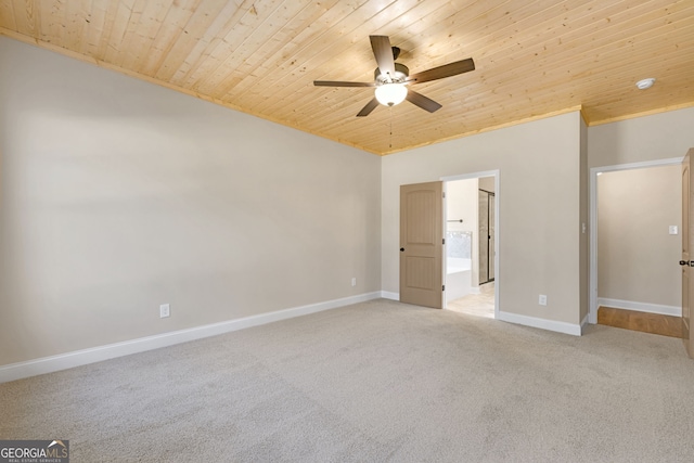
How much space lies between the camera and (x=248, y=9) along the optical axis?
2092mm

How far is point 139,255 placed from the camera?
3020 millimetres

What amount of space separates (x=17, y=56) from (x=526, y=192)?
17.3 ft

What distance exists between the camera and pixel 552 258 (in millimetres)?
3770

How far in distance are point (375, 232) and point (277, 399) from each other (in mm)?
3713

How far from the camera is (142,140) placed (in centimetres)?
304

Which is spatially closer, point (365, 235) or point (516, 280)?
point (516, 280)

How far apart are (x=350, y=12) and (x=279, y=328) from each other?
10.8 ft

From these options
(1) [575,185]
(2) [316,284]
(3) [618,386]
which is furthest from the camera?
(2) [316,284]

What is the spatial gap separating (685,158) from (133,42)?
5.24 m

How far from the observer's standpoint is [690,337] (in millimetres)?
2898

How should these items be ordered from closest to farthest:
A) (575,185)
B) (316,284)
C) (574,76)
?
(574,76) → (575,185) → (316,284)

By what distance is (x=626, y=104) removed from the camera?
3.44 meters

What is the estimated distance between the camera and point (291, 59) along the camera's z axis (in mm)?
2674

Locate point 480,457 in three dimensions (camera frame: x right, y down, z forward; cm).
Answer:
(71, 120, 164)

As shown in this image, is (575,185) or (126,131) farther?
(575,185)

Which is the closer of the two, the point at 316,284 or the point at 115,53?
the point at 115,53

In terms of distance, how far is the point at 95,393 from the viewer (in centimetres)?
227

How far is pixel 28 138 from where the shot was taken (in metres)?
2.50

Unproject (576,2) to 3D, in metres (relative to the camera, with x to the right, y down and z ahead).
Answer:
(1.46, -1.46, 1.96)

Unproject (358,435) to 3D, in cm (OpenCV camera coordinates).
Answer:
(7, 121, 181)

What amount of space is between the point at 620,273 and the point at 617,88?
10.3ft

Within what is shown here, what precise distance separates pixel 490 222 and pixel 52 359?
7363 mm
